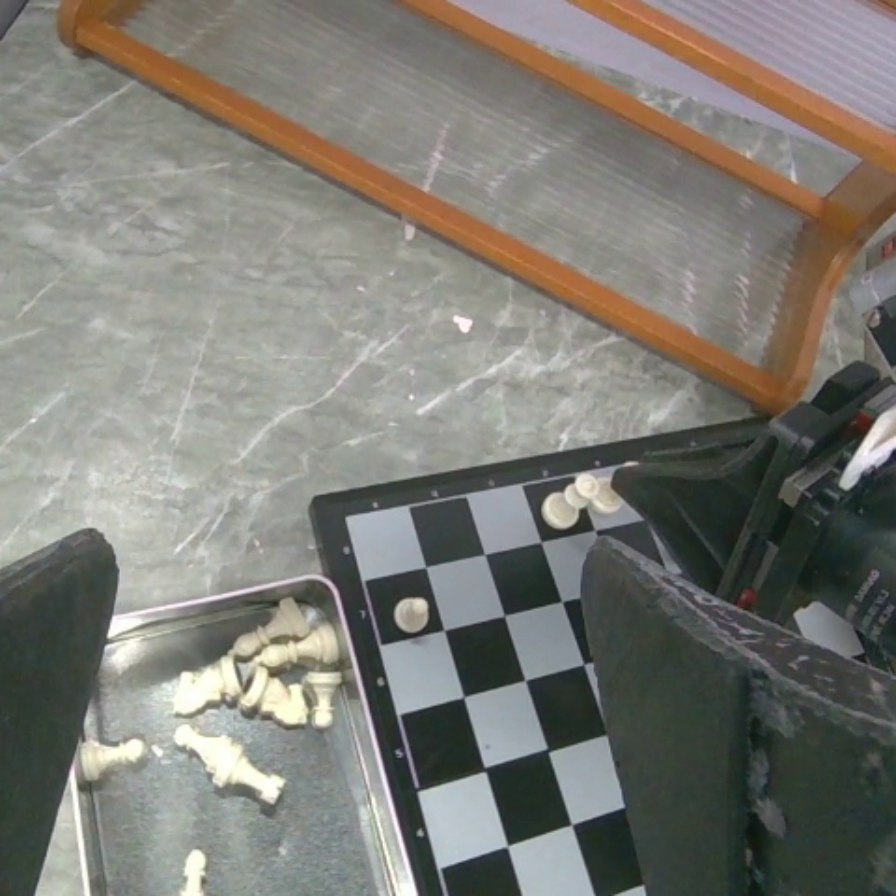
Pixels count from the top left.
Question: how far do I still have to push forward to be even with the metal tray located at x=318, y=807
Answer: 0.8 inches

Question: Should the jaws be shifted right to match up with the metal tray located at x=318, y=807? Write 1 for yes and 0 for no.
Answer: 0

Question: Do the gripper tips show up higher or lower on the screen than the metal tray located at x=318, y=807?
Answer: higher

